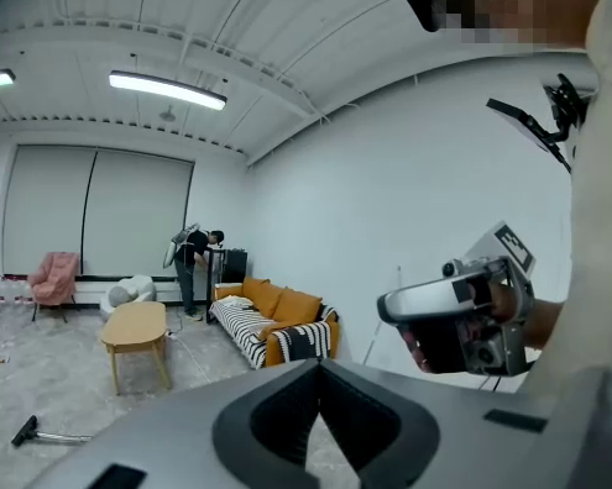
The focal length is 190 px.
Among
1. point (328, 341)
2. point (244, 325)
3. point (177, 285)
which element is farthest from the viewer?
point (177, 285)

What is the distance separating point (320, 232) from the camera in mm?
1918

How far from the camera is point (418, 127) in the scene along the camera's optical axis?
1246 mm

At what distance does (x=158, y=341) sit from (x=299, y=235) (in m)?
1.699

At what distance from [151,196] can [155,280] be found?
143.4 centimetres

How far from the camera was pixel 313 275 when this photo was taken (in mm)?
1924

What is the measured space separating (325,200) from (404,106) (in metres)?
1.149

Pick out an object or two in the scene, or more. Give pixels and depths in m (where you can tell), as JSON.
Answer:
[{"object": "orange sofa", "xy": [286, 310], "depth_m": 1.710}, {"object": "wooden coffee table", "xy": [134, 324]}, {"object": "vacuum wand", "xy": [46, 435]}]

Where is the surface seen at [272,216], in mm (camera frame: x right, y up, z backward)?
(-483, 408, -2714)

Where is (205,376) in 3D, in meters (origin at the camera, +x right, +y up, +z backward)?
(-0.873, -1.093, -1.253)

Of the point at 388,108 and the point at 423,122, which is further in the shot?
the point at 388,108

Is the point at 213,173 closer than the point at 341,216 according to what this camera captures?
No

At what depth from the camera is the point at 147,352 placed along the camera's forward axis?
4.461 feet

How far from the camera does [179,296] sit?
283.5 centimetres

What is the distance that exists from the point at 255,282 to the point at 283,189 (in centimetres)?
132.3

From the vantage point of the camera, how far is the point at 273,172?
2.854 metres

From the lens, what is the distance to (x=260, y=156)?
10.200 feet

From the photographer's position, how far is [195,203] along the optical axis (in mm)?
3019
